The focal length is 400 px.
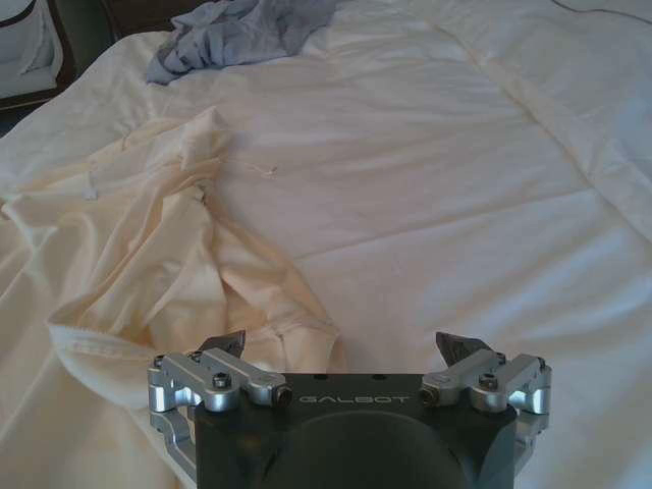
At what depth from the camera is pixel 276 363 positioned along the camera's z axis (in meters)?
0.299

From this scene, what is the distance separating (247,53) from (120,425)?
95.0 centimetres

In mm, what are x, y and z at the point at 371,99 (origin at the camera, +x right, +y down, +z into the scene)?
(86, -257, 692)

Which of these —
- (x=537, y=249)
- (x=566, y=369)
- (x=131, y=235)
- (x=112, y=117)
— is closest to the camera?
(x=566, y=369)

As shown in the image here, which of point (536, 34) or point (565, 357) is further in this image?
point (536, 34)

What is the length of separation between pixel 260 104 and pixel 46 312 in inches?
20.30

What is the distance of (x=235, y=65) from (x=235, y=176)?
1.940 feet

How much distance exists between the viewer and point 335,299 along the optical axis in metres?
0.373

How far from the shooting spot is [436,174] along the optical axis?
19.05 inches

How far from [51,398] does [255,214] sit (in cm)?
27.6

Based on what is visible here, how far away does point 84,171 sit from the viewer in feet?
2.139

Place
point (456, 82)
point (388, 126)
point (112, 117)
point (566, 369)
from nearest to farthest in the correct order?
point (566, 369) < point (388, 126) < point (456, 82) < point (112, 117)

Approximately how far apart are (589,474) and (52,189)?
27.53 inches

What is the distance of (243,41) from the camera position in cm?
103.0

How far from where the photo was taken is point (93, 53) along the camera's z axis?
280.9 centimetres

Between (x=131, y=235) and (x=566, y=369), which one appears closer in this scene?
(x=566, y=369)

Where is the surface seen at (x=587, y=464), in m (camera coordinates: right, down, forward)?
(0.162, 0.132, 0.244)

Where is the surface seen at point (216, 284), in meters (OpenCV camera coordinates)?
(-0.102, 0.036, 0.389)

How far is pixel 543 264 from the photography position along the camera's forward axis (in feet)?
1.170

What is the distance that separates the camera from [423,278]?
37.1 centimetres

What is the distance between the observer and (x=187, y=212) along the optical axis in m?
0.430

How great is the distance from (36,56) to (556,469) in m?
3.426
